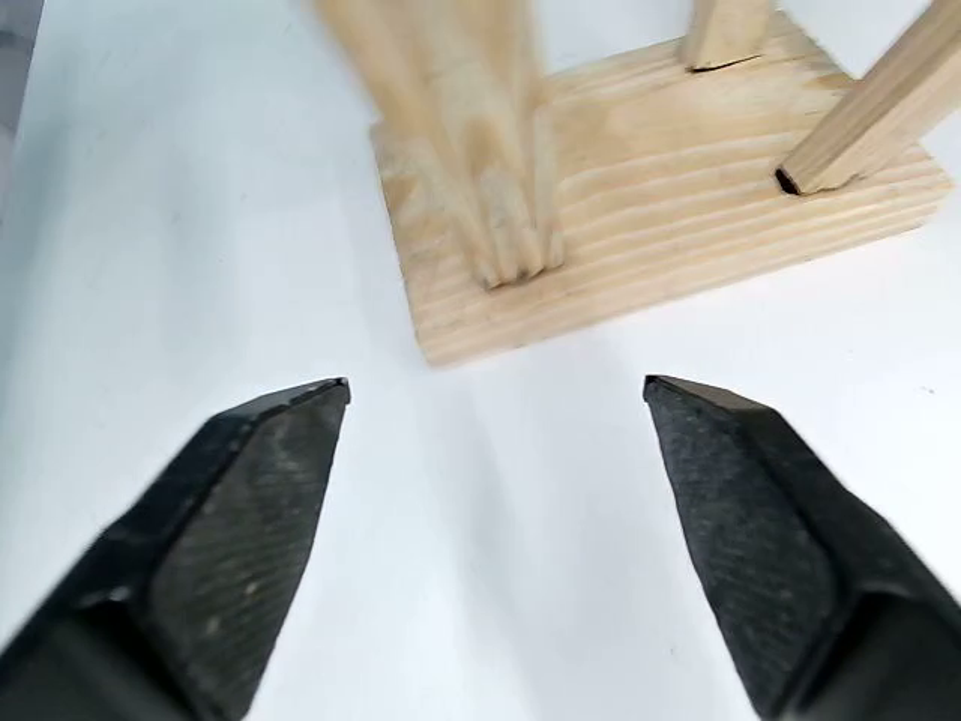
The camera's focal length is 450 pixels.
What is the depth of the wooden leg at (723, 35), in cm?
22.8
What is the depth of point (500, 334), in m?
0.191
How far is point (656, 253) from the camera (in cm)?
19.5
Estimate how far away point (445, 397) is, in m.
0.187
